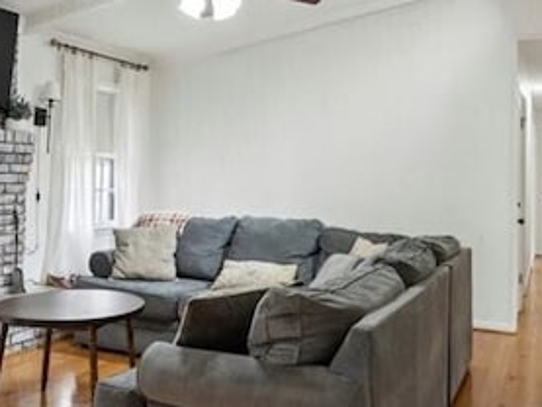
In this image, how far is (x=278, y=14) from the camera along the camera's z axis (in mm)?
5398

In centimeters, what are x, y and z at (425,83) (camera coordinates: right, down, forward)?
(133, -103, 527)

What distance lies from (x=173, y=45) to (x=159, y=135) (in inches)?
40.1

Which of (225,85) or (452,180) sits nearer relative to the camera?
(452,180)

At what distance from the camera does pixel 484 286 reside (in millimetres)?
5071

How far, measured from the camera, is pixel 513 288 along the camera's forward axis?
496cm

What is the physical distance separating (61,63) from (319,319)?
13.7 feet

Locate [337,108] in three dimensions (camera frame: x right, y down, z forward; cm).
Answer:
(61, -87, 565)

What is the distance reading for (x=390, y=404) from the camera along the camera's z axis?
1.99 m

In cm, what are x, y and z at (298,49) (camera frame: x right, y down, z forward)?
(26, -145, 582)

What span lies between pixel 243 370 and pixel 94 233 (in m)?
4.10

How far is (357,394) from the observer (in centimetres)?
179

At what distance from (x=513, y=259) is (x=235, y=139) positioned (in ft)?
9.21

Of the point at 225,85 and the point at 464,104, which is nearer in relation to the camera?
the point at 464,104

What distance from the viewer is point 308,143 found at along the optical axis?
19.0ft

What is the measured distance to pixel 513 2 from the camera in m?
4.93

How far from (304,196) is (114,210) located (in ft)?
6.02

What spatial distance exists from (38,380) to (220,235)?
1.78 meters

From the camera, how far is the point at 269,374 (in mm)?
1928

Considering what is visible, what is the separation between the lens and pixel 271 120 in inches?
235
